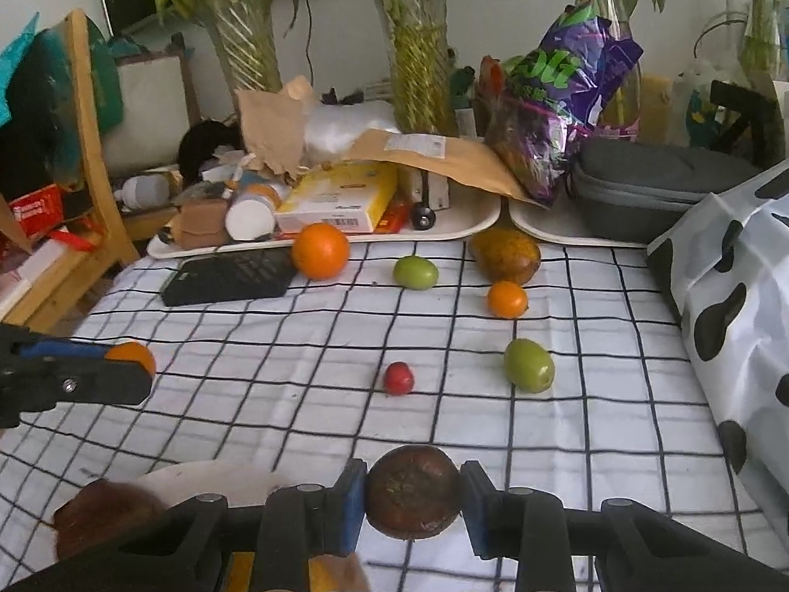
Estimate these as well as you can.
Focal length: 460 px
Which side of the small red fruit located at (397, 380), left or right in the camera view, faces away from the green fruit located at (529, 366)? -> Left
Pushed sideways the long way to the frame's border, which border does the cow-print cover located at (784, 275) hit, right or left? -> Left
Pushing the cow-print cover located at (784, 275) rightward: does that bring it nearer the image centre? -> No
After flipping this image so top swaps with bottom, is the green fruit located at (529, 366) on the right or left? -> Right
